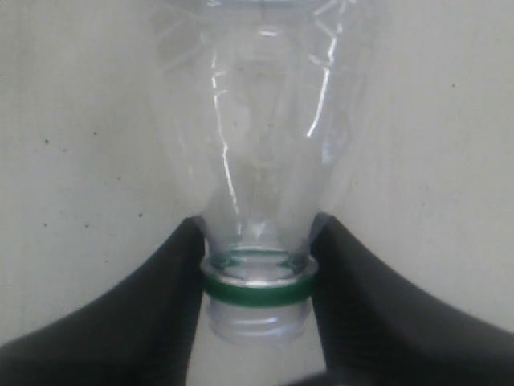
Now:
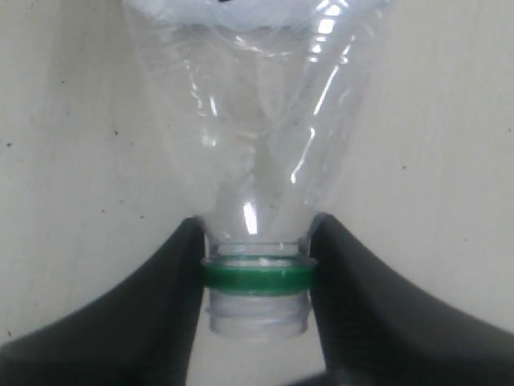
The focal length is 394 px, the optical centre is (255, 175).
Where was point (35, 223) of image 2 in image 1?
out of view
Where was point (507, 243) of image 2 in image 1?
[465, 210]
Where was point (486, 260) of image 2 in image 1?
[445, 230]
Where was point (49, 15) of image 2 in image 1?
out of view
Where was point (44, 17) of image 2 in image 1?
out of view
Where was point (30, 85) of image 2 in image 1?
out of view
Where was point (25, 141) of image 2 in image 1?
out of view
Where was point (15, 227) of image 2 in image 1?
out of view
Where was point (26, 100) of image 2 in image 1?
out of view
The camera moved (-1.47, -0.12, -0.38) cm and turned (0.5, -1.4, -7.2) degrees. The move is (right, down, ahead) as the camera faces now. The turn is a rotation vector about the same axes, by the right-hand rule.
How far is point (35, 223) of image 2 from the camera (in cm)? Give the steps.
Match in image 1: out of view, so can't triangulate
Depth ≈ 14.9 cm
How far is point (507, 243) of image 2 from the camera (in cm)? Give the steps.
Match in image 1: (465, 210)
Lens distortion: small
Without the rotation = (465, 210) rotated by (-0.5, 1.4, 7.2) degrees = (471, 241)
Disparity in x = 471 - 507 = -36 px
Pixels from centre = 471 - 255 = 216 px
Depth = (focal length · move right - pixels from centre · move ahead) / disparity = (394 · (-1.47) - 216 · (-0.38)) / (-36) = (-579.18 - (-82.08)) / (-36) = -497.1 / (-36) = 13.8 cm
